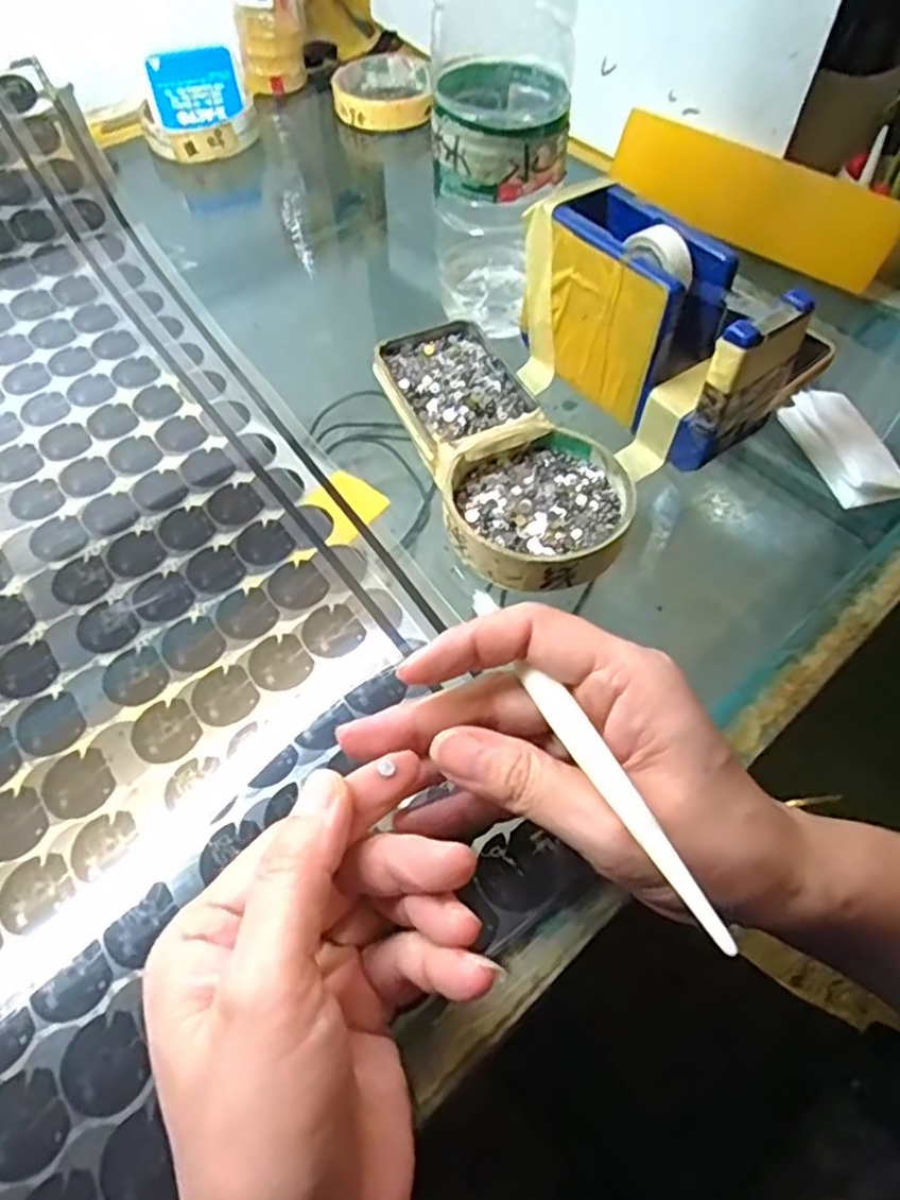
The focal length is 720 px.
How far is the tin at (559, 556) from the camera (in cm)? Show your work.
Endpoints: (442, 504), (635, 504)
Real span ≈ 8.6 cm
Span in pixels = 635 - 442 = 193 px
Depth = focal length · real span / span in pixels = 720 · 8.6 / 193 = 32.1 cm
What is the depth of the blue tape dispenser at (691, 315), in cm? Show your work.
Endpoints: (526, 212), (768, 420)
Real span ≈ 15.6 cm
Span in pixels = √((768 - 526)² + (420 - 212)²) = 319 px
Depth = focal length · real span / span in pixels = 720 · 15.6 / 319 = 35.2 cm
